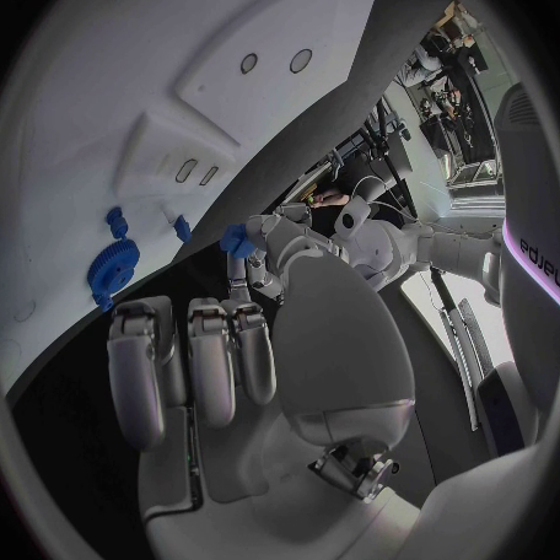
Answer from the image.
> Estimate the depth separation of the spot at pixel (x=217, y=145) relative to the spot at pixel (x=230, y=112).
Around 2.8cm
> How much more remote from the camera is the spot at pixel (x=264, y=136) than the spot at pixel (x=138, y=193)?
Around 9.0cm
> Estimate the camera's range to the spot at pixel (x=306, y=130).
Around 26.0cm
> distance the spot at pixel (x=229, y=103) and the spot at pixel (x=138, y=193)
Around 8.4cm
